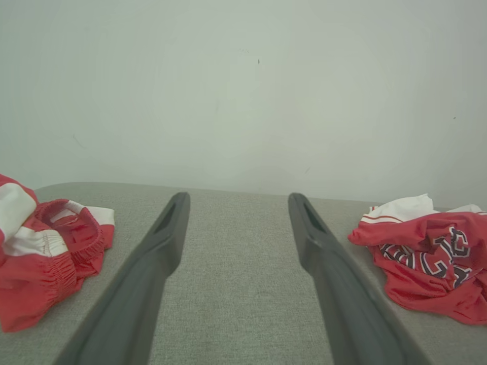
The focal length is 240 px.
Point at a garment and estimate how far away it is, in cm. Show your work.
Location: (440, 251)
Opposite edges: (421, 310), (443, 212)
Size in the image = sqrt((443 - 421)**2 + (310 - 212)**2) = 100 px
Real size ~ 11.5 cm
Depth = focal length * real size / size in the image = 240 * 11.5 / 100 = 27.6 cm
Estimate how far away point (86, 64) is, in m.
0.508
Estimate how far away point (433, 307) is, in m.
0.258
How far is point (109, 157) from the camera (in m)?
0.596
